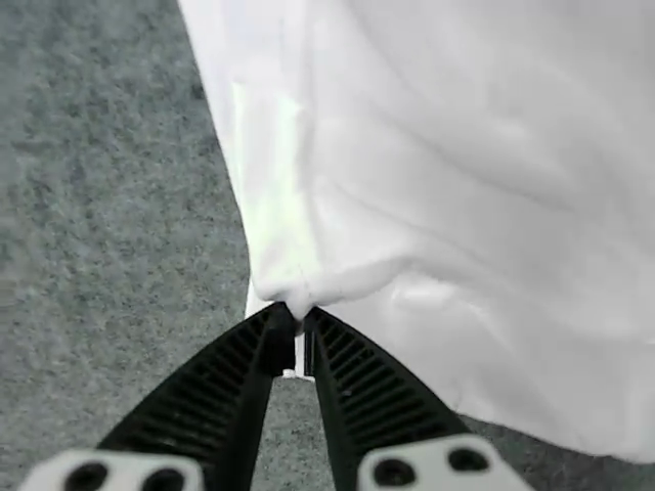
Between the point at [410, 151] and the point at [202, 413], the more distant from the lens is the point at [410, 151].
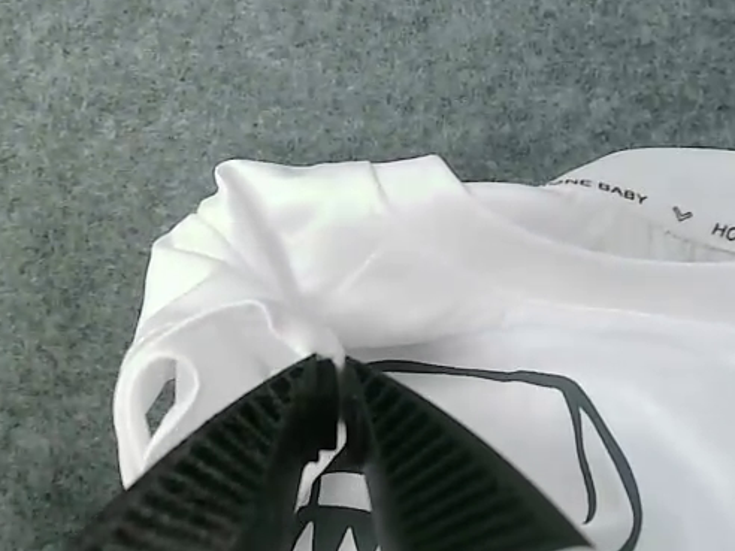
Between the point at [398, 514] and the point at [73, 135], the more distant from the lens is the point at [73, 135].
